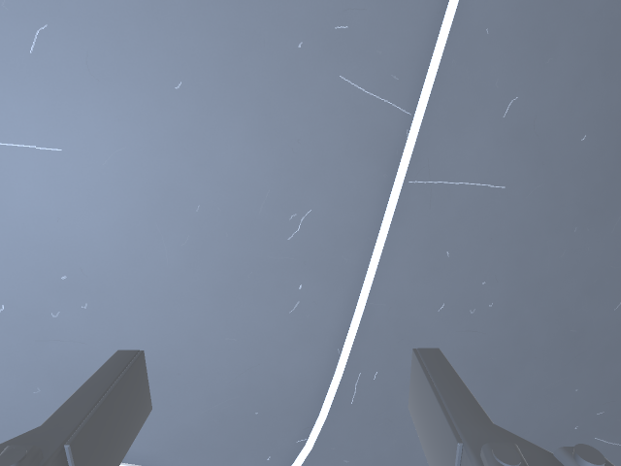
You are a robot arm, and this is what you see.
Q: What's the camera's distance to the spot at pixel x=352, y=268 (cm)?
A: 19.8 cm
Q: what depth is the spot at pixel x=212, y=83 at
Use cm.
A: 16.3 cm
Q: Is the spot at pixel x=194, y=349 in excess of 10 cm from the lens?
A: yes
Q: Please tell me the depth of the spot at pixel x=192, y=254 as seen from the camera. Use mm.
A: 178 mm
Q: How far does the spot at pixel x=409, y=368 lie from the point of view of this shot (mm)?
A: 221 mm
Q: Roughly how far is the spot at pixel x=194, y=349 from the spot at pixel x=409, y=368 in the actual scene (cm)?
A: 12.9 cm
